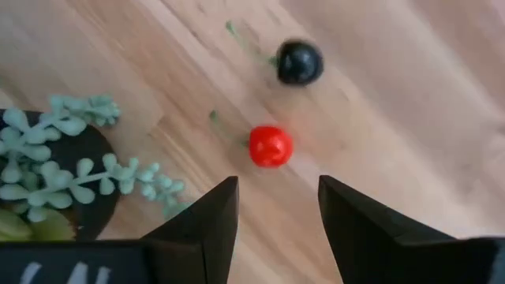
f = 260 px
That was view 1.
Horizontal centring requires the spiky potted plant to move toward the right.
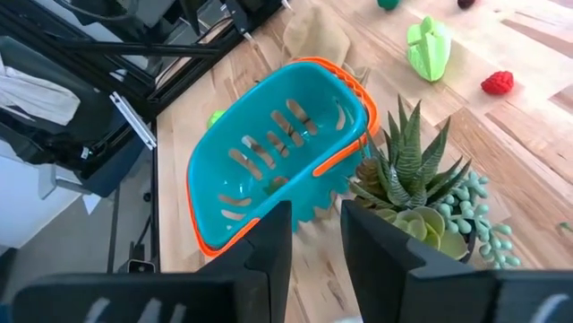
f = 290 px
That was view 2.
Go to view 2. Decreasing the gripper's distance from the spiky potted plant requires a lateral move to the right.
